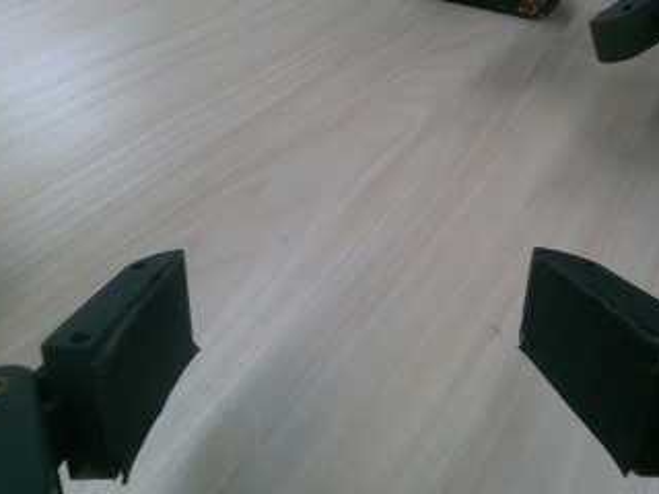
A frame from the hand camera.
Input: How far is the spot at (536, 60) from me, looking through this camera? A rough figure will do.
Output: 28 cm
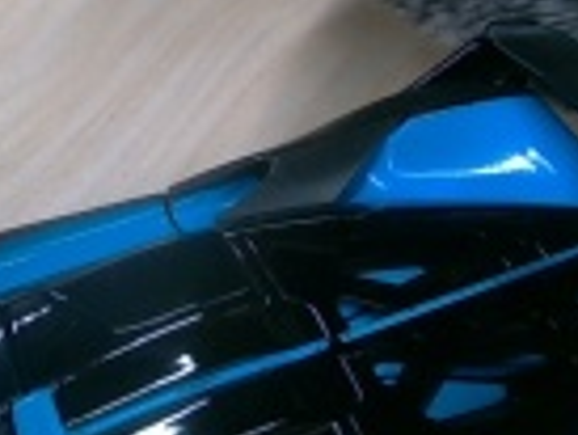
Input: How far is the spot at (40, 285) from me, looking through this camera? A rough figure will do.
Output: 10 cm
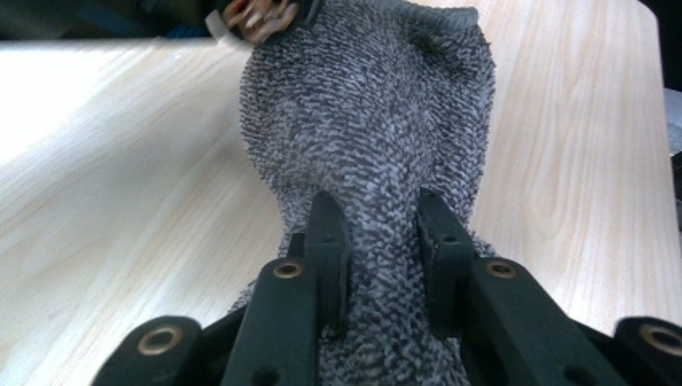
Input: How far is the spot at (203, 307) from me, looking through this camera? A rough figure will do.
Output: 13 cm
